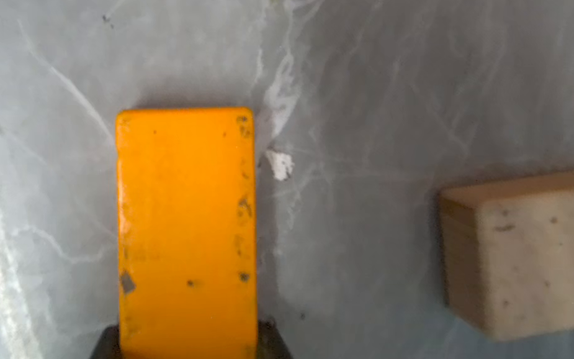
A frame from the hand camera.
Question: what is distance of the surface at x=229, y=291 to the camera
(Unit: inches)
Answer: 3.6in

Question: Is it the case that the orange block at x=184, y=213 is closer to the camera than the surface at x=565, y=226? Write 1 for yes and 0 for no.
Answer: 1

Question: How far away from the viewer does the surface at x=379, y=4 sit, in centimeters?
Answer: 10.8cm

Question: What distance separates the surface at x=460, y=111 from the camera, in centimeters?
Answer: 11.8cm

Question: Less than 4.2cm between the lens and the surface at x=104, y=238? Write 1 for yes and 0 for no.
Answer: 0

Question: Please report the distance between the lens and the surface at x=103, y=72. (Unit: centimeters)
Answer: 9.0cm

